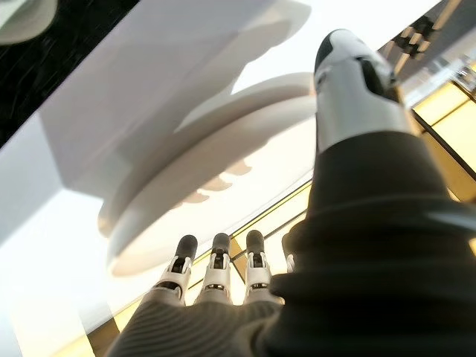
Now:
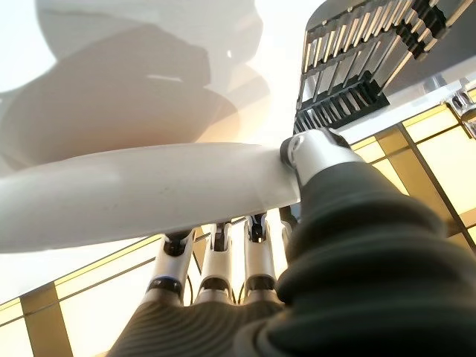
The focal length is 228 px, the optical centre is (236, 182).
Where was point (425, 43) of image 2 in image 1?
[419, 44]
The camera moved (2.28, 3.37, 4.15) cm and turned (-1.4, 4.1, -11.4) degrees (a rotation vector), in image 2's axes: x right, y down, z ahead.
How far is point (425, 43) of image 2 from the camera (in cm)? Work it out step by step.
In image 1: (419, 44)
Lens distortion: small
Without the rotation = (419, 44) rotated by (1.4, -4.1, 11.4) degrees = (418, 80)
Disparity in y = 80 - 43 = 37 px
Pixels from centre = 80 - 182 = -102 px
Depth = (focal length * move down - pixels from centre * move ahead) / disparity = (228 * 3.37 - (-102) * 4.15) / 37 = (768.36 - (-423.3)) / 37 = 1191.66 / 37 = 32.2 cm
